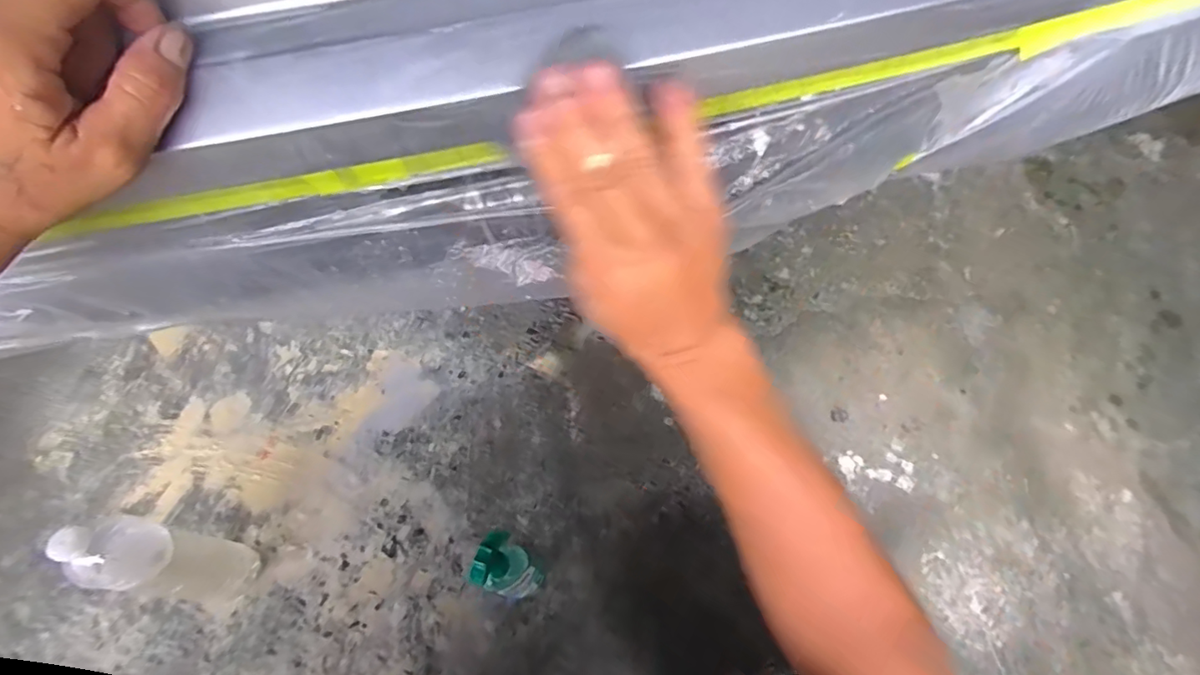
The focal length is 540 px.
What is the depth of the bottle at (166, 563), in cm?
64.1
